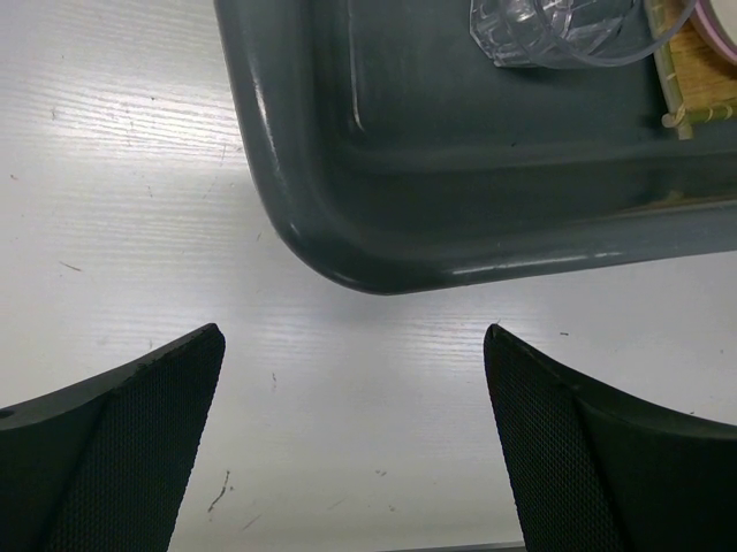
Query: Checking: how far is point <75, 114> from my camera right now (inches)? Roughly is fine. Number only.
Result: 10
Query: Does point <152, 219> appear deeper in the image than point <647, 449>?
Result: Yes.
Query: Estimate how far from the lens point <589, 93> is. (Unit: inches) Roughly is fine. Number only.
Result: 11
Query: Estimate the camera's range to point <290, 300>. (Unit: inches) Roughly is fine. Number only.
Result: 12
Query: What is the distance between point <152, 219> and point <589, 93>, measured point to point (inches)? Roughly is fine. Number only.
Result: 11
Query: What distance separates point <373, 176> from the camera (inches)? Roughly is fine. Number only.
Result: 10
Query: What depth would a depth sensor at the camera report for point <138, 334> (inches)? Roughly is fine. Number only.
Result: 12
